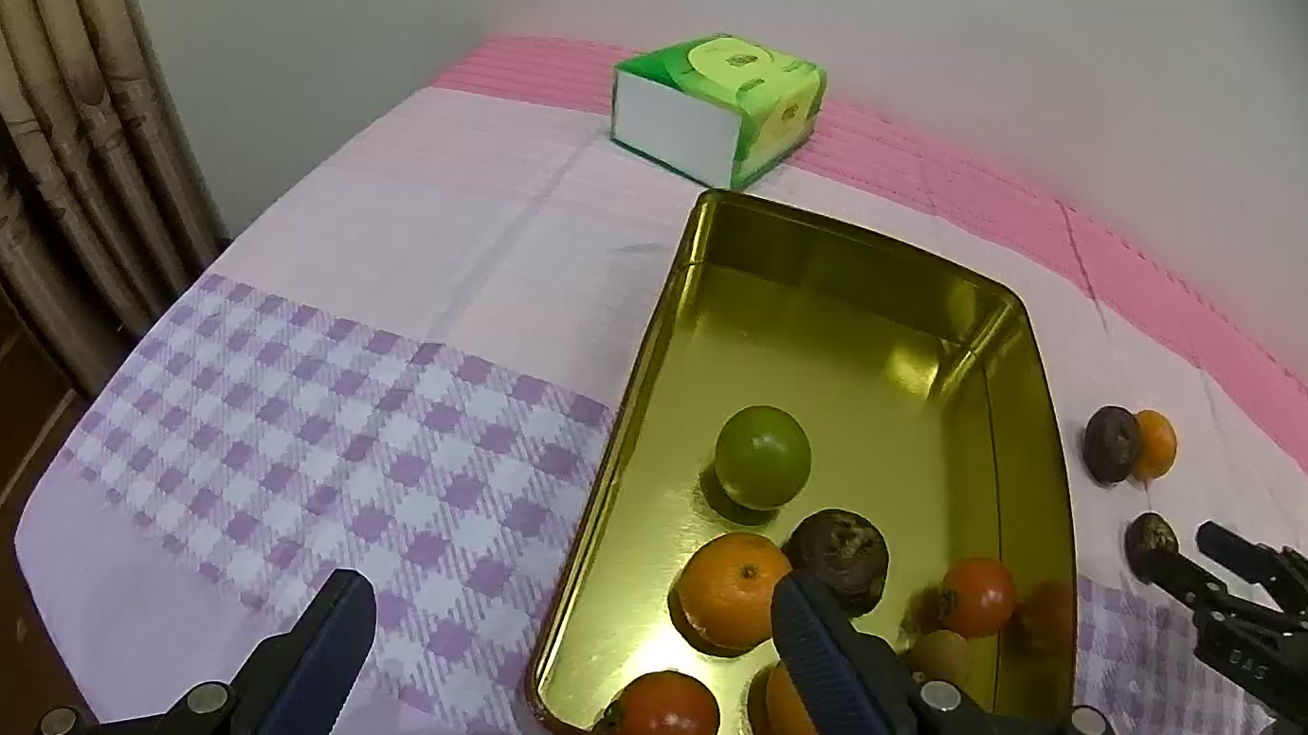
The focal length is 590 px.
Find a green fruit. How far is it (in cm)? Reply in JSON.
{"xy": [763, 457], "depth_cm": 19.3}
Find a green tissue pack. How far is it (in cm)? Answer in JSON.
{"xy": [720, 108], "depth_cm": 29.4}
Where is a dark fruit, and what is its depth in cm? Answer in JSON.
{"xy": [841, 558], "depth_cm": 17.6}
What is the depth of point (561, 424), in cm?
23.4
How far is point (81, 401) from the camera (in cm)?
85.8
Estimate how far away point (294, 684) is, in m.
0.071
